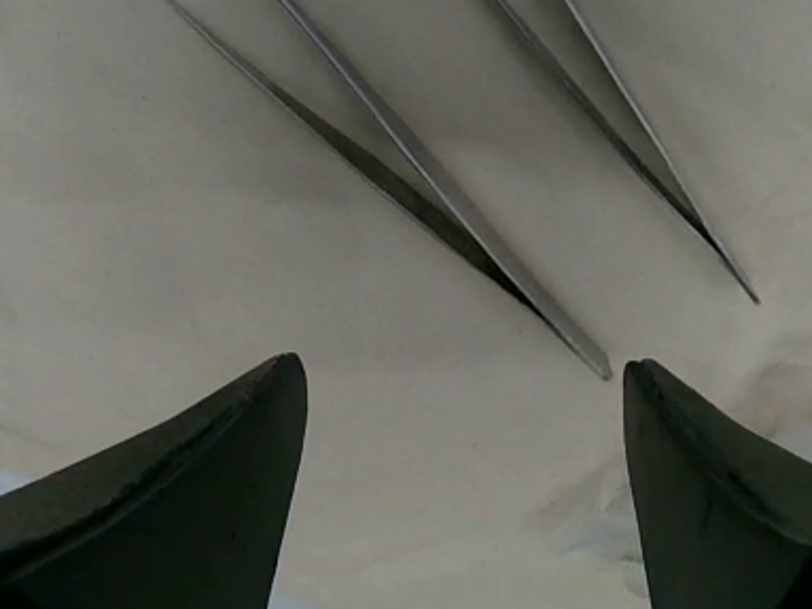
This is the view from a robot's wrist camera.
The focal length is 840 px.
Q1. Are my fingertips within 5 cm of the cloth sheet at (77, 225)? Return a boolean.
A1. False

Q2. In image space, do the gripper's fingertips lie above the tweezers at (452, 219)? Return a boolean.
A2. False

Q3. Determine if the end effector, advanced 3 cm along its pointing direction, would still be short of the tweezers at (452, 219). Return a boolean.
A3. True

